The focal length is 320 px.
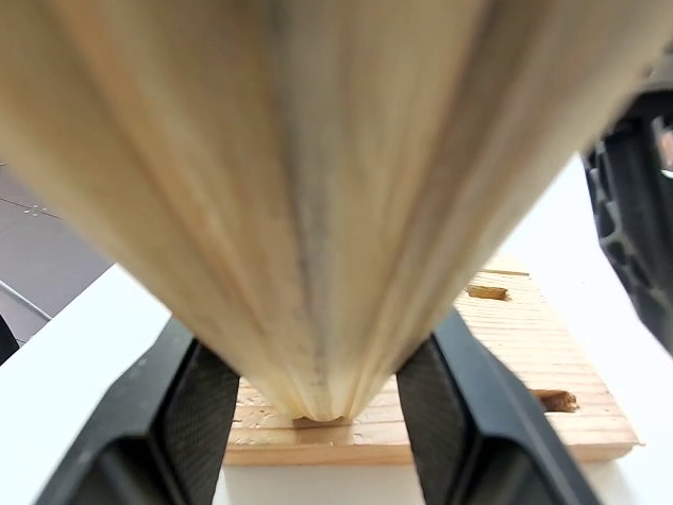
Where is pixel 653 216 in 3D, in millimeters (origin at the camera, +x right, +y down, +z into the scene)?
(92, -10, 95)

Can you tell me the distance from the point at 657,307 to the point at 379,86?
116 millimetres

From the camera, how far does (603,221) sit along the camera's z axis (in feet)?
0.357

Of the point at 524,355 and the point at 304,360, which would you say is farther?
the point at 524,355

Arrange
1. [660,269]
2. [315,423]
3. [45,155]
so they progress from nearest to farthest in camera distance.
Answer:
[45,155], [660,269], [315,423]

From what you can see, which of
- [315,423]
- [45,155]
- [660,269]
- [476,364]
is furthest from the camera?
[315,423]

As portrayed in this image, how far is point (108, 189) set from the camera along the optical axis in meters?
0.041

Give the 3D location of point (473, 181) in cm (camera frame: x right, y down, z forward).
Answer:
(1.8, -0.9, 4.2)

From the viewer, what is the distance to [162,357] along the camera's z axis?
6.2 centimetres

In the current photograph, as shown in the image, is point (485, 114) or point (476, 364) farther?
point (476, 364)

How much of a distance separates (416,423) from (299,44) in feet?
0.236

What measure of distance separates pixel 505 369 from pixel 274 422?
0.330ft

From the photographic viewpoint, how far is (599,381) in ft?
0.502

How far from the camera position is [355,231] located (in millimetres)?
46

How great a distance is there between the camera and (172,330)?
67mm

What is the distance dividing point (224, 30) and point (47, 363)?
0.218m

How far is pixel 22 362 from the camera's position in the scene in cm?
16.8

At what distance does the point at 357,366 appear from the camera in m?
0.070

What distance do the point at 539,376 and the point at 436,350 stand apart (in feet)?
0.401

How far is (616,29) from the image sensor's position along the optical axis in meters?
0.033

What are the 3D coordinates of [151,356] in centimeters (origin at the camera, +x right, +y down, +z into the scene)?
(-3.6, 2.1, 6.2)

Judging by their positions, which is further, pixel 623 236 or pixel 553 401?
pixel 553 401

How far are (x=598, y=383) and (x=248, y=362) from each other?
171 mm
